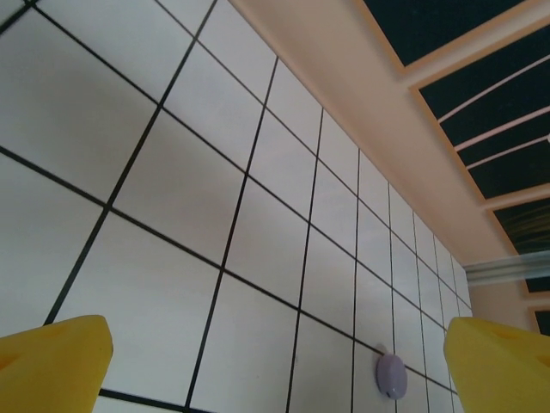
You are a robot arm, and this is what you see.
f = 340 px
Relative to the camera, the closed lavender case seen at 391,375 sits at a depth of 38.8 cm.
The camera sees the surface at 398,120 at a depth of 53.6 cm.
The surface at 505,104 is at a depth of 48.3 cm.
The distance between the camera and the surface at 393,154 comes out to 59.6 cm.
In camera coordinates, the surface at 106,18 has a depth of 26.1 cm.
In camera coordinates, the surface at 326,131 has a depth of 48.2 cm.
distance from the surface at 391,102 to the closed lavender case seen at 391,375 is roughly 37.5 cm
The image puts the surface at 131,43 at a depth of 27.1 cm.
